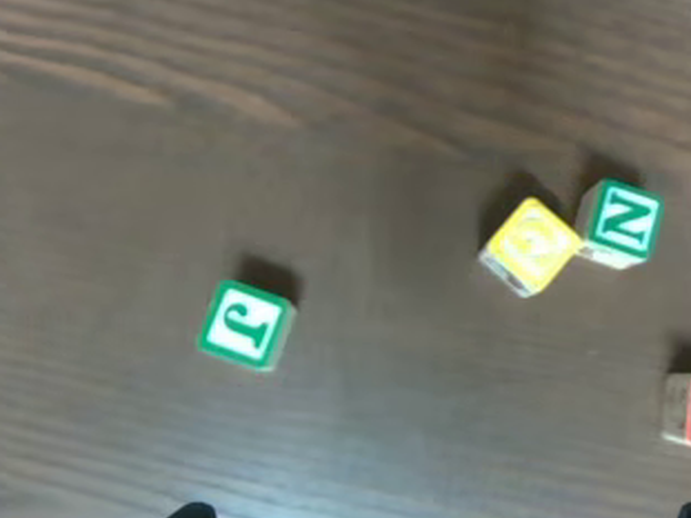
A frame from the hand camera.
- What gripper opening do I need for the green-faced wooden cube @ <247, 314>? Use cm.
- 3.1 cm or so.
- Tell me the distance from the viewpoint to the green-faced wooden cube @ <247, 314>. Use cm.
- Approximately 29.3 cm.
